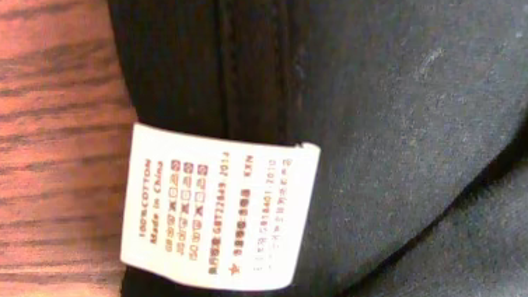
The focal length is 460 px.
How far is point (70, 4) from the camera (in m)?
0.074
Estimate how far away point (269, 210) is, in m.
0.080
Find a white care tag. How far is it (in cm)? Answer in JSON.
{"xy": [217, 192], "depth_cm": 7.6}
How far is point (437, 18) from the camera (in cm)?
7.7
